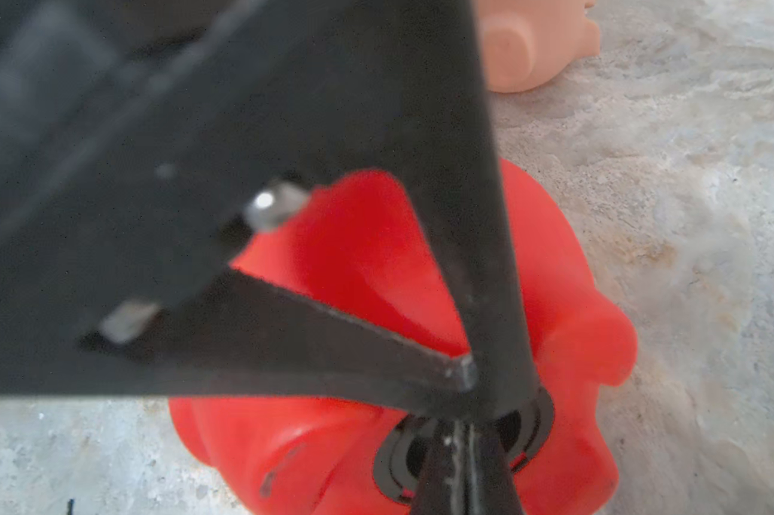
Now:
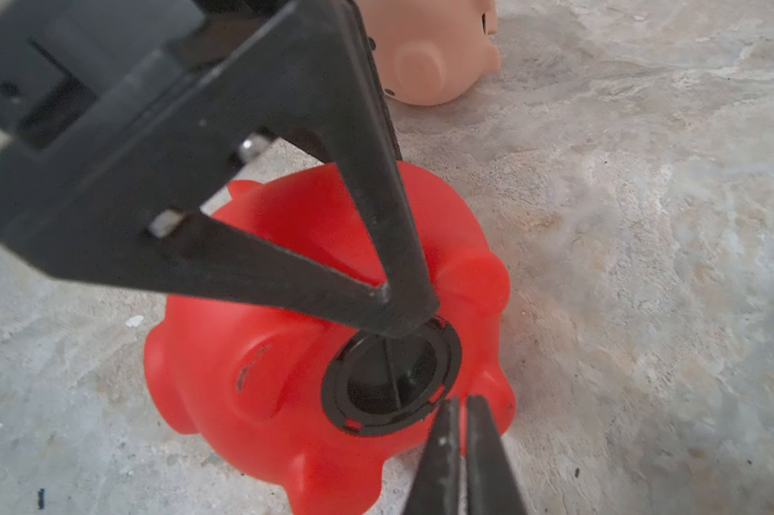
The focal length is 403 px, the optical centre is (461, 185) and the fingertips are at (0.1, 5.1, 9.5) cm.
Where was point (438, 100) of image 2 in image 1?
[521, 86]
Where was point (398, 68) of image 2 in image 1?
[481, 47]
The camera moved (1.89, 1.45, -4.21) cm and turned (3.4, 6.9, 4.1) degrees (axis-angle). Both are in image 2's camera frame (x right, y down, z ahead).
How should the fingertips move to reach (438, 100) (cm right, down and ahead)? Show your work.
Match in image 1: (521, 86)
Lens distortion: small
Corrected for the turn = (521, 86) rotated by (-3.4, -6.9, -4.1) degrees = (465, 110)
Disparity in x = 465 - 438 = 27 px
Pixels from centre = 465 - 461 = 4 px
Depth = (focal length × move right - pixels from centre × move ahead) / disparity = (403 × 1.89 - 4 × (-4.21)) / 27 = (761.67 - (-16.84)) / 27 = 778.51 / 27 = 28.8 cm
Right of the camera ≈ -1.7 cm
Down from the camera ≈ -5.7 cm
Offset = (right, down, depth) - fingertips = (-1.7, -5.7, 28.8) - (0.1, 5.1, 9.5) = (-1.8, -10.8, 19.3) cm
Would the fingertips close on that exact spot? no
